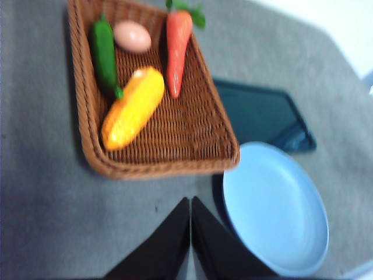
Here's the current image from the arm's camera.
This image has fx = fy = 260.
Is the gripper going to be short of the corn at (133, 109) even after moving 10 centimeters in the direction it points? yes
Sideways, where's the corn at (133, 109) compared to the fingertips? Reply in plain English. Estimate: 6.8 centimeters to the left.
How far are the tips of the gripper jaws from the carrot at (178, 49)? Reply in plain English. Around 33.7 centimeters to the carrot at (178, 49).
